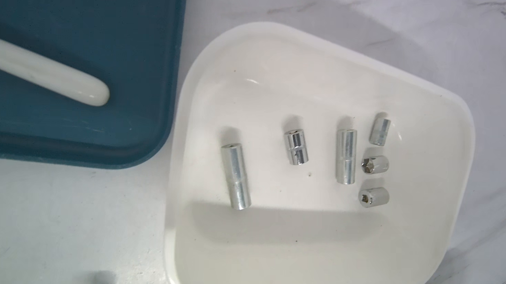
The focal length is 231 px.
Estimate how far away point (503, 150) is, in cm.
33.5
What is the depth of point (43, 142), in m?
0.14
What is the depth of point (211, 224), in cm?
19.1
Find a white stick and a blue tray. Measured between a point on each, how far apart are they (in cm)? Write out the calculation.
White stick: at (15, 54), depth ~ 11.9 cm
Blue tray: at (25, 112), depth ~ 13.5 cm
Gap across the image ~ 2.7 cm
Depth gap = 13.5 - 11.9 = 1.6 cm
Total distance = sqrt(gap across the image**2 + depth gap**2) = sqrt(2.7**2 + 1.6**2) = 3.1 cm
